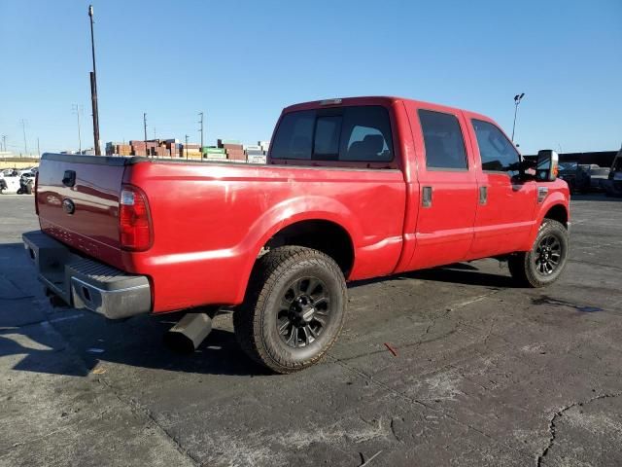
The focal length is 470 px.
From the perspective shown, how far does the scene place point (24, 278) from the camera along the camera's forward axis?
18.6 feet

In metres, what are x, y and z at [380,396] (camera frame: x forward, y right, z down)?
(2.92, 0.43, 1.01)

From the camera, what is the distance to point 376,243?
12.0ft

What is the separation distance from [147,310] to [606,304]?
4.70 meters

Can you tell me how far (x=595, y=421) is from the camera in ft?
8.80

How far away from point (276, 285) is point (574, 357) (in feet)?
7.78

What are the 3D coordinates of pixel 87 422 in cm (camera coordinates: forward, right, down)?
(261, -123, 105)

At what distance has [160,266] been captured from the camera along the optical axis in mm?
2588

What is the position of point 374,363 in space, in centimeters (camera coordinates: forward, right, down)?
(340, 46, 94)

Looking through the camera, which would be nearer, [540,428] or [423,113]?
[540,428]

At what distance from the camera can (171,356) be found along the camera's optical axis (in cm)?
349

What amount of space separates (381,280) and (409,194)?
2163 mm

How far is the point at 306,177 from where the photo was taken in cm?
314

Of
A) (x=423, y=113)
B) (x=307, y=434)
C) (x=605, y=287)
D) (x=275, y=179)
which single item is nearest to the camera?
(x=307, y=434)

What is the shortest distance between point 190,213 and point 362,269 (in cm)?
154

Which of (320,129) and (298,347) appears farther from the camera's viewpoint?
(320,129)

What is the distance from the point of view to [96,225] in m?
2.84

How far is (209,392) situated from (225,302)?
58cm

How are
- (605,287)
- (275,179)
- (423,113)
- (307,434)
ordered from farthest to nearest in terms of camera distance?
1. (605,287)
2. (423,113)
3. (275,179)
4. (307,434)

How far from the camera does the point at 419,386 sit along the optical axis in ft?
10.0

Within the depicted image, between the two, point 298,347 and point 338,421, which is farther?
point 298,347

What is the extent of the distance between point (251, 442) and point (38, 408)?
4.36 ft

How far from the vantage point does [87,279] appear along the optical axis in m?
2.63
